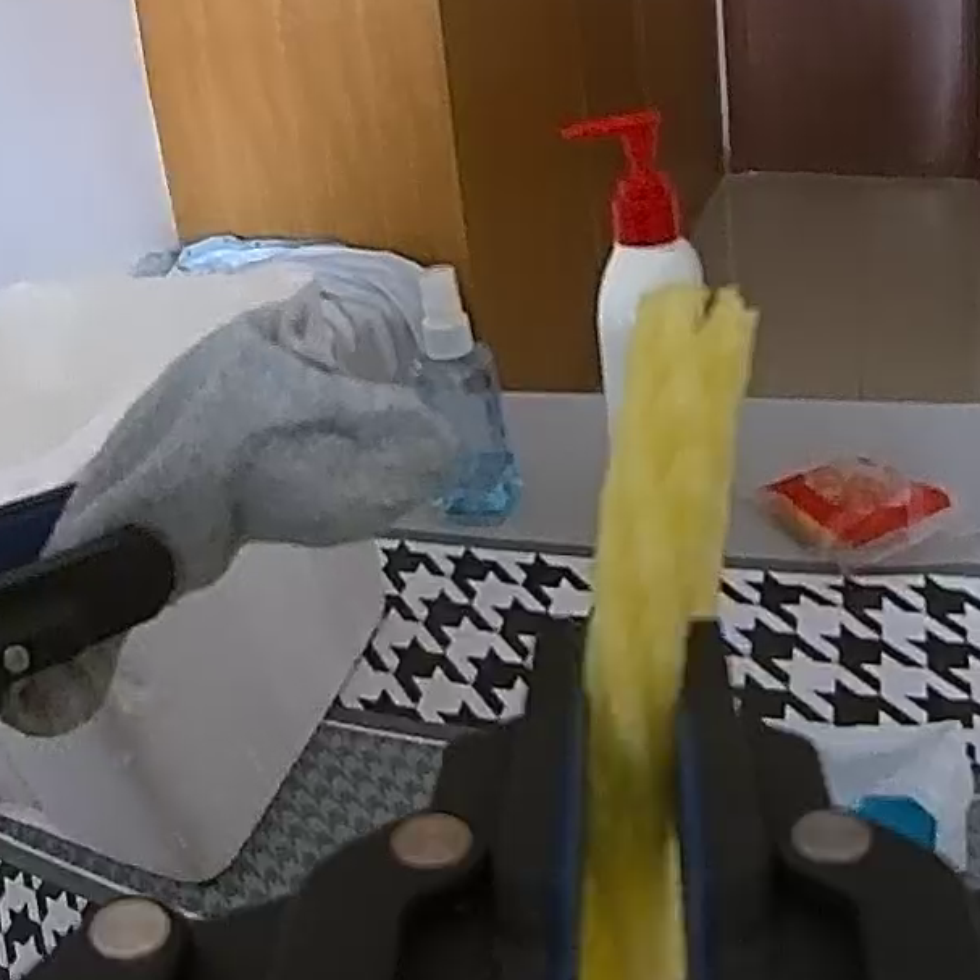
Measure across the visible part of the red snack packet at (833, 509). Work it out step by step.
Real span ≈ 8.4 cm
Endpoints: (771, 517), (948, 495)
Span in the image = √((948 − 771)² + (517 − 495)²) = 178 px
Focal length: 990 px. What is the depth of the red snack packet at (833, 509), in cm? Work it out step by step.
Depth = focal length × real span / span in the image = 990 × 8.4 / 178 = 46.7 cm
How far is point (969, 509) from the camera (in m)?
0.470
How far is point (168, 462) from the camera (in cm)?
17.5
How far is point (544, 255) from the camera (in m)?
1.933
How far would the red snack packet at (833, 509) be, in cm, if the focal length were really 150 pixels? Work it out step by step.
Depth = focal length × real span / span in the image = 150 × 8.4 / 178 = 7.1 cm
